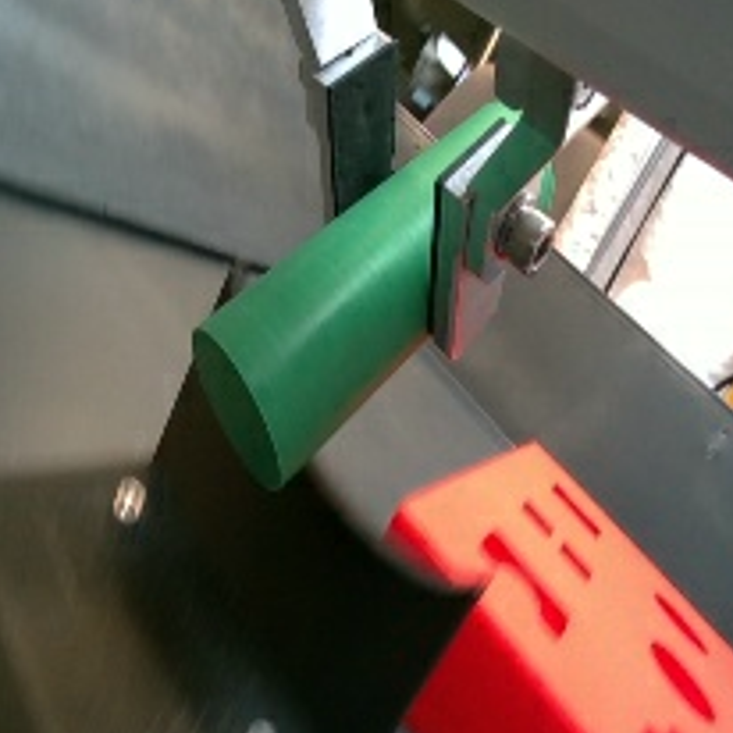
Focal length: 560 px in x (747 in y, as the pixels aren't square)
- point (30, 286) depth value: 10.2 in
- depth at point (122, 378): 10.0 in
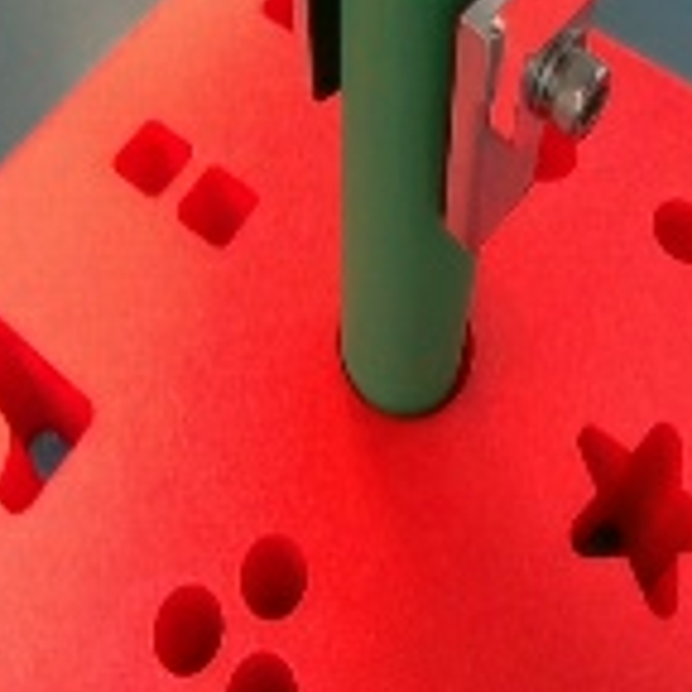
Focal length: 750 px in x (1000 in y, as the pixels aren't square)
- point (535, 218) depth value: 8.4 in
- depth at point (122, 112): 9.0 in
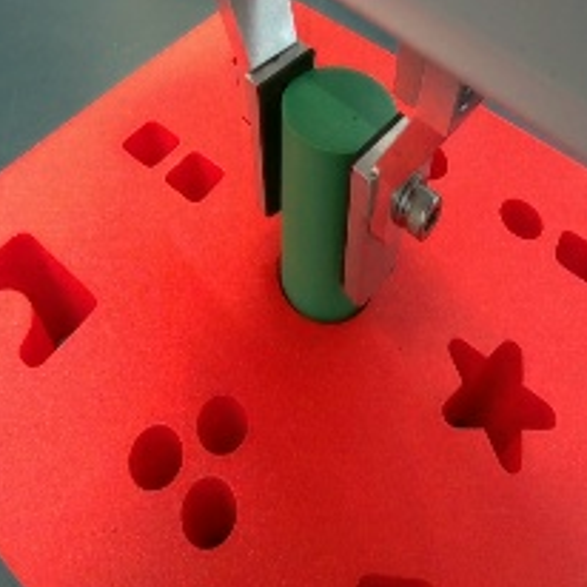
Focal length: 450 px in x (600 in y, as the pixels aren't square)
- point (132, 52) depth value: 12.0 in
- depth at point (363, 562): 4.5 in
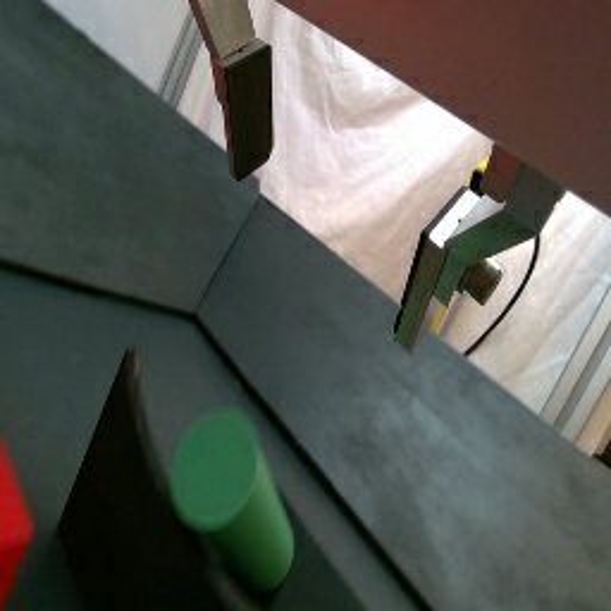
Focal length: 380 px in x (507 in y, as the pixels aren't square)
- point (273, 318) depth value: 18.2 in
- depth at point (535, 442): 14.4 in
